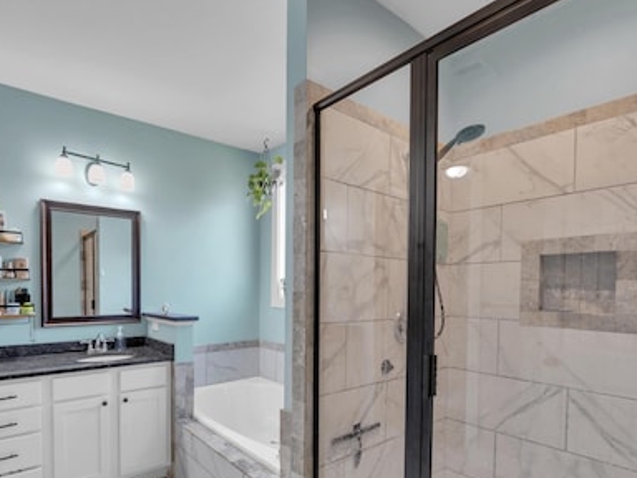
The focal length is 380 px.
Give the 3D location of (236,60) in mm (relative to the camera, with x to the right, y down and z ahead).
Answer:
(-529, -1047, 2379)

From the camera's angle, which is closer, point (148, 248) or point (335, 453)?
point (335, 453)

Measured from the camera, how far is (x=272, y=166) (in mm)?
3522

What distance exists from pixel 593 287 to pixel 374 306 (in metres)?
0.93

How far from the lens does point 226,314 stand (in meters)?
3.49

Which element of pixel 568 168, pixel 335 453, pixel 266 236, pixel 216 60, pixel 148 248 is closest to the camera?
pixel 335 453

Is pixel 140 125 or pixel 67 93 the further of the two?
pixel 140 125

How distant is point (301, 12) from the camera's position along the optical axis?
171 cm

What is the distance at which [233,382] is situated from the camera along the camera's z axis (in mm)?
3256

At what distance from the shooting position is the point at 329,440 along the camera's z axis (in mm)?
1564

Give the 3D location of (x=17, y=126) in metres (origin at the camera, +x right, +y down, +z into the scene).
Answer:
(-2.11, -0.76, 2.46)

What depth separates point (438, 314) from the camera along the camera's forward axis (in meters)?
1.43

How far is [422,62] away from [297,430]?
1.47 meters

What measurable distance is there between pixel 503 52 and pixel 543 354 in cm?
134

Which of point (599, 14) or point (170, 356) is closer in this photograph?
point (599, 14)

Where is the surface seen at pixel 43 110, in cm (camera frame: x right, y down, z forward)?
(-199, -91, 259)

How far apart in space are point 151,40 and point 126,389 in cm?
213

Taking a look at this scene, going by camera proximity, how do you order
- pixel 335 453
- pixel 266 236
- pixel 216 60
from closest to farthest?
pixel 335 453 → pixel 216 60 → pixel 266 236

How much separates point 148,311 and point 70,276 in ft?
2.15

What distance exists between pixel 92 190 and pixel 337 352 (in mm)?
2336

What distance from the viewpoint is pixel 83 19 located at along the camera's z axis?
6.34ft

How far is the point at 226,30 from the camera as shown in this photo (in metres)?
2.12

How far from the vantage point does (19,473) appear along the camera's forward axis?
5.95 feet
